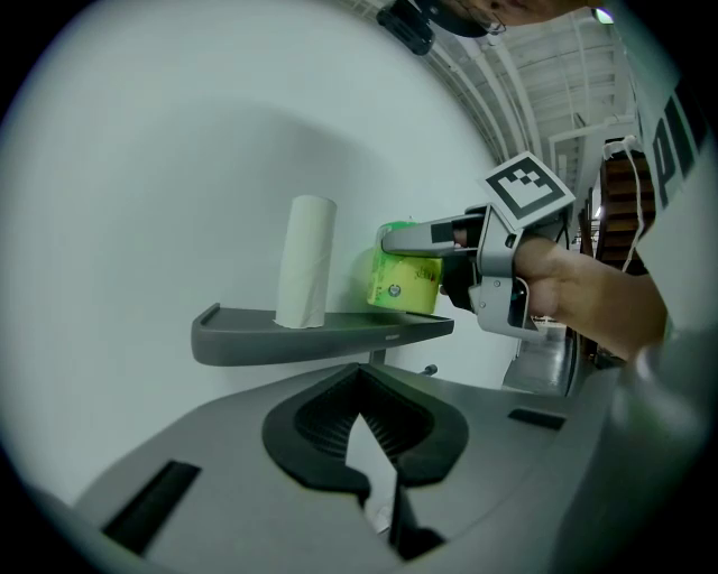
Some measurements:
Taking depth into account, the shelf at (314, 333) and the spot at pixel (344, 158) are 23.9 cm apart.
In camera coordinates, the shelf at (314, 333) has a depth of 10.0 cm.
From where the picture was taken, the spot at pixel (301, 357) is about 9.4 cm away.
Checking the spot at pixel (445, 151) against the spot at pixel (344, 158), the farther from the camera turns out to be the spot at pixel (445, 151).
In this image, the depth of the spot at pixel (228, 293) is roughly 14.4 cm.
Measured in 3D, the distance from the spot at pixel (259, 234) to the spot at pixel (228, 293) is 6.8 cm.
